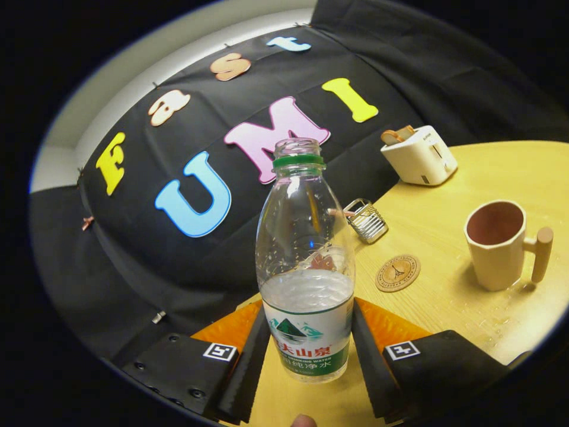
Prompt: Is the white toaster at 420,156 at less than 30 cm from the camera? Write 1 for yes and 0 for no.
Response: 0

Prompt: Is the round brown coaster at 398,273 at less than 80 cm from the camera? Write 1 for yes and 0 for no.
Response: 1

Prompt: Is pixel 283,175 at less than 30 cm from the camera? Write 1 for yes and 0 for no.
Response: 1

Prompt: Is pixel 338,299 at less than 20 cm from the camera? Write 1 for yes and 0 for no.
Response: 1

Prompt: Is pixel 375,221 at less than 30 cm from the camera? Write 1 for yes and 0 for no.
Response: 0

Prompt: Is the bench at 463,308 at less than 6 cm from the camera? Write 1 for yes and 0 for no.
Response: 0

